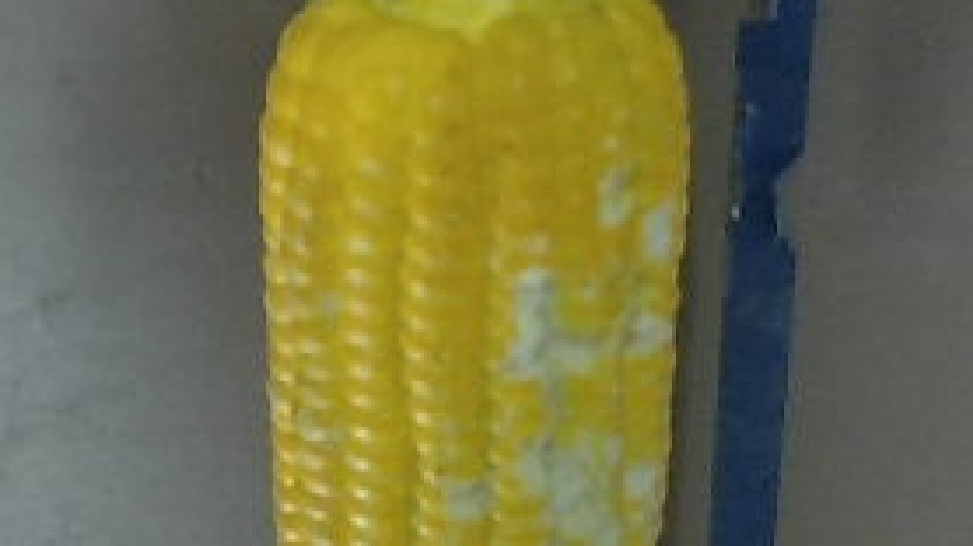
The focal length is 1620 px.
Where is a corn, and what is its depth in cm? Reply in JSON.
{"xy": [470, 197], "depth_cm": 18.1}
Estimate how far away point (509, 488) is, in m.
0.20
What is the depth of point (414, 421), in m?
0.19
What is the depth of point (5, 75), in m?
0.21
